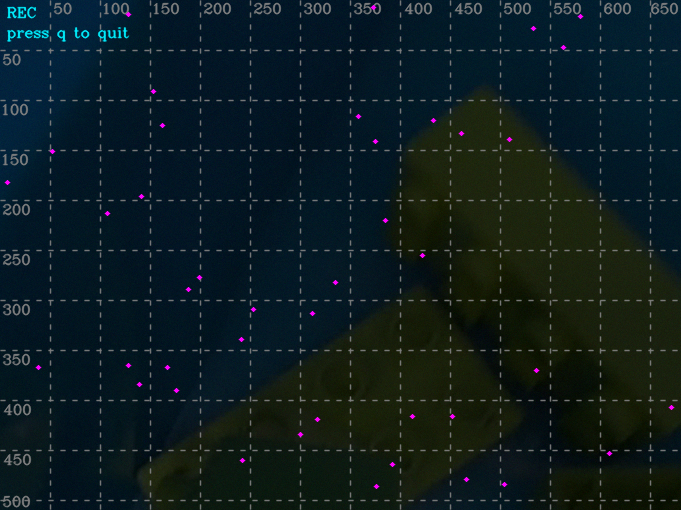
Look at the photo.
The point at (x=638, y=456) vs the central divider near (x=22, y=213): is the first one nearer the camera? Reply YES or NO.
NO

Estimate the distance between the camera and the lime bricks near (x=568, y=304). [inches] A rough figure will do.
7

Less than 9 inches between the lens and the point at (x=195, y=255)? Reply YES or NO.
YES

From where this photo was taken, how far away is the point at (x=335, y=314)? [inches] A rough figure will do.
8

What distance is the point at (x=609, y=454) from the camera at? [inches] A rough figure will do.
7

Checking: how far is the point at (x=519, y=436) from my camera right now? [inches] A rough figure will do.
7

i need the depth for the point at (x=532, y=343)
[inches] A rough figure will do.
7

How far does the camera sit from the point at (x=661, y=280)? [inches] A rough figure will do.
7

